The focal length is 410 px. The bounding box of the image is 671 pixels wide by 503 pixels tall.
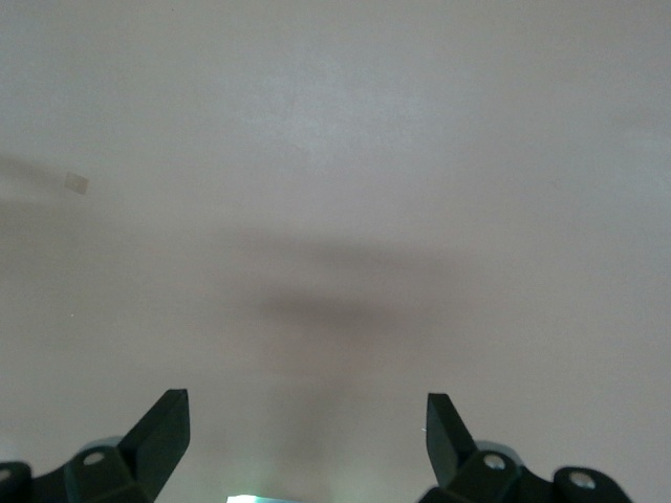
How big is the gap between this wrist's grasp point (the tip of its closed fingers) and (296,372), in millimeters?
465

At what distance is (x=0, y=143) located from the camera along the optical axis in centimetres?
54.0

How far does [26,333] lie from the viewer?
0.595 meters

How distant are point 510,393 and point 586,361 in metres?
0.124

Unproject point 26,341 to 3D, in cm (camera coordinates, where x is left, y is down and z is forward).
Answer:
(46.3, 13.1, 59.7)

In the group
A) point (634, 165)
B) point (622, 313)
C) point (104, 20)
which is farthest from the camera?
point (622, 313)

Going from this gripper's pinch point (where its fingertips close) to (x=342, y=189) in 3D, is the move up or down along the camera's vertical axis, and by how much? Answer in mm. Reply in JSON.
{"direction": "up", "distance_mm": 147}

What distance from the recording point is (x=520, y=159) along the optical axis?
549mm

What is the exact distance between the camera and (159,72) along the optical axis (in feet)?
1.716

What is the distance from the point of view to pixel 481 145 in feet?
1.786

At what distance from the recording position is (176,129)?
0.538 metres

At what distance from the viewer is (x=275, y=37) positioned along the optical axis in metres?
0.515

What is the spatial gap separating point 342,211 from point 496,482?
1.573ft

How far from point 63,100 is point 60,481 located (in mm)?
578

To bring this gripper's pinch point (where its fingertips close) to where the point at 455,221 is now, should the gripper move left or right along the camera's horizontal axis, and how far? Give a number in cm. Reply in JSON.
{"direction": "right", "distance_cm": 17.4}

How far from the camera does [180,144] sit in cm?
54.1

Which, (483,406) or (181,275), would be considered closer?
(181,275)

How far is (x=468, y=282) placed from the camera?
583 millimetres

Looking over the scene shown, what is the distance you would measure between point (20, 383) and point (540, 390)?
79.3cm

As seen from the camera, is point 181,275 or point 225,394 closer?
point 181,275

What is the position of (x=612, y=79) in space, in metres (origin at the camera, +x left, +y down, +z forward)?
(-0.361, -0.229, 0.528)

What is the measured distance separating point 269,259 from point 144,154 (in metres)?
0.220

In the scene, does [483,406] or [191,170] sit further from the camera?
[483,406]

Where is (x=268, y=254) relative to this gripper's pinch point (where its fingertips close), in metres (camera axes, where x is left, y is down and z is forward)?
(0.087, -0.058, 0.408)

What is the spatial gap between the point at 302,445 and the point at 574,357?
0.438m

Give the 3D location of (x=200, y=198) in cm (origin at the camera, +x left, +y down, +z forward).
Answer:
(18.9, -7.5, 55.6)

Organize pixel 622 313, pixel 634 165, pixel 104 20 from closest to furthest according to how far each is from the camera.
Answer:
1. pixel 104 20
2. pixel 634 165
3. pixel 622 313
